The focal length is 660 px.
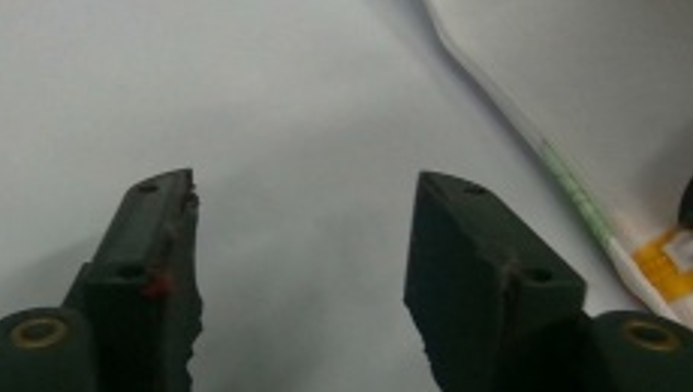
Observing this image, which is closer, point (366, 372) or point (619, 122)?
point (366, 372)

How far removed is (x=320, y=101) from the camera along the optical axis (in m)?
0.159

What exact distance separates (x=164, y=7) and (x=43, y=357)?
0.119 metres

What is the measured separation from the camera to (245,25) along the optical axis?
164 millimetres

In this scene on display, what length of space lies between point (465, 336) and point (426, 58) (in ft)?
0.329

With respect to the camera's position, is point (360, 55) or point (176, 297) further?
point (360, 55)

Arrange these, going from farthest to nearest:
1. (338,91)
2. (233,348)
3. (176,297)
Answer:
1. (338,91)
2. (233,348)
3. (176,297)

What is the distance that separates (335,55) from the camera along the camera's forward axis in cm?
16.6

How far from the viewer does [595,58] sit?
0.177m

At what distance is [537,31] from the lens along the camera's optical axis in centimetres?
17.8

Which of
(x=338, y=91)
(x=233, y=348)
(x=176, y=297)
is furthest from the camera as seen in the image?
(x=338, y=91)

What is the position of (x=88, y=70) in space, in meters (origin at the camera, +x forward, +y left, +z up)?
(0.150, 0.062, 0.030)

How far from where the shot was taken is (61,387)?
5.9 cm

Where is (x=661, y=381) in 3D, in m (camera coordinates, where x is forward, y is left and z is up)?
(0.068, -0.030, -0.018)

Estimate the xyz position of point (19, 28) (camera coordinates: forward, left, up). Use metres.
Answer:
(0.151, 0.080, 0.041)

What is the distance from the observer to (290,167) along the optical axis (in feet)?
0.492

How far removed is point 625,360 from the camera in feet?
0.232

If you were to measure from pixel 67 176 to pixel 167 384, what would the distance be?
79 millimetres

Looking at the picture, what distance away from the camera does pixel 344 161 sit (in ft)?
0.504

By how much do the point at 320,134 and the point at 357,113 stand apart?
0.011 m

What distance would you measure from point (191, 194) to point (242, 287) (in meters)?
0.042

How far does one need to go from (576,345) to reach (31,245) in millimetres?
106
